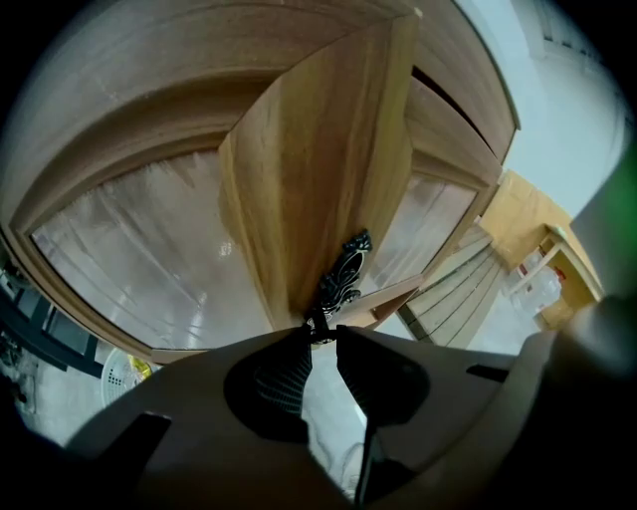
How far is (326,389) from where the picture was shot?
1.413 feet

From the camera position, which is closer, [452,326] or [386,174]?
[386,174]

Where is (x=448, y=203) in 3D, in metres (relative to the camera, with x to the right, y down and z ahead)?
(0.145, -0.056, 0.135)

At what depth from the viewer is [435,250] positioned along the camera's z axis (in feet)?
0.744

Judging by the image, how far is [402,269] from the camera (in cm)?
21.7

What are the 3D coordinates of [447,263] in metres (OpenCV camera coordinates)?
(0.715, 0.057, 0.700)

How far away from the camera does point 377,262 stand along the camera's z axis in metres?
0.165

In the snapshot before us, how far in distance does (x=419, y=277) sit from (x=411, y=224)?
0.207 metres

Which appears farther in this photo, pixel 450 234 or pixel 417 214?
pixel 450 234

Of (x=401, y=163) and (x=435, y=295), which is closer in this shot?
(x=401, y=163)

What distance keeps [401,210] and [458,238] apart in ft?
0.701

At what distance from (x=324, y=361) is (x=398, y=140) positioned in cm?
64.1

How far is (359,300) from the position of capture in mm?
229

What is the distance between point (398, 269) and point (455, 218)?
114 millimetres

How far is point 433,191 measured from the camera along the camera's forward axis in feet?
0.360

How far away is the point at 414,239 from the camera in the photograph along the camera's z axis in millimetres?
161

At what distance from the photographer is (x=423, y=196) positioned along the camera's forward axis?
110 millimetres
